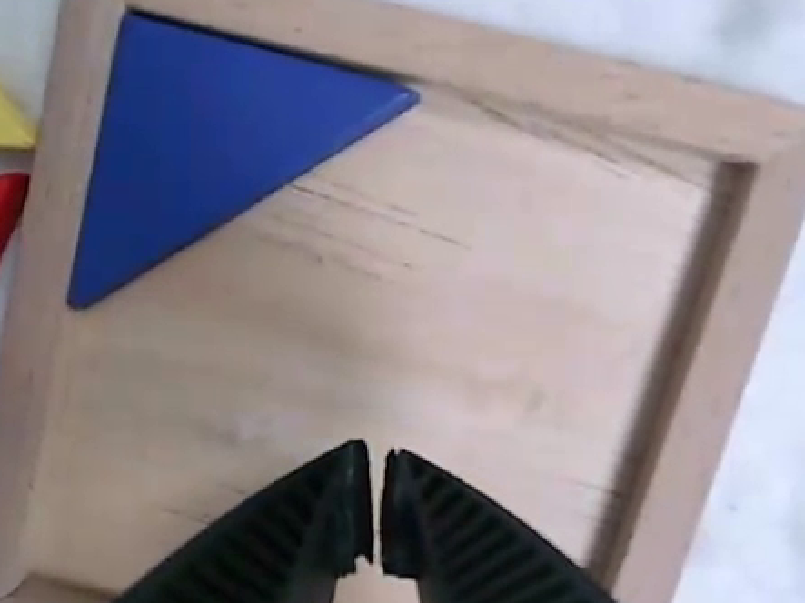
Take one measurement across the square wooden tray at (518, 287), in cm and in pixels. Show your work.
Real size ≈ 12.4 cm
Edge pixels: (16, 277), (720, 451)
Size in pixels = √((720 − 16)² + (451 − 277)²) = 725 px
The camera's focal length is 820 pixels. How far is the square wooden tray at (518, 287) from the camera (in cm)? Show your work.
Depth = focal length × real size ÷ size in pixels = 820 × 12.4 ÷ 725 = 14.0 cm
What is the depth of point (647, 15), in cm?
13.2
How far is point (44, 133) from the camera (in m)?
0.136
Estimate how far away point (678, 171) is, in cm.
13.5
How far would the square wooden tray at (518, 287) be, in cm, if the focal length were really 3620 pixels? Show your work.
Depth = focal length × real size ÷ size in pixels = 3620 × 12.4 ÷ 725 = 61.9 cm
